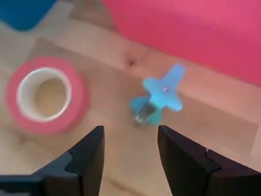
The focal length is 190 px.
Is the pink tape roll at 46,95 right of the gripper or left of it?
left

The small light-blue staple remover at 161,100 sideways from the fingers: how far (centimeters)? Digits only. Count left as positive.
-1.8

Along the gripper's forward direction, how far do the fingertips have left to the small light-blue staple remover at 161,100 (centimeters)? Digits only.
2.4

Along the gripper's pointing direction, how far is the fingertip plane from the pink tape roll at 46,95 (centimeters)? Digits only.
7.1

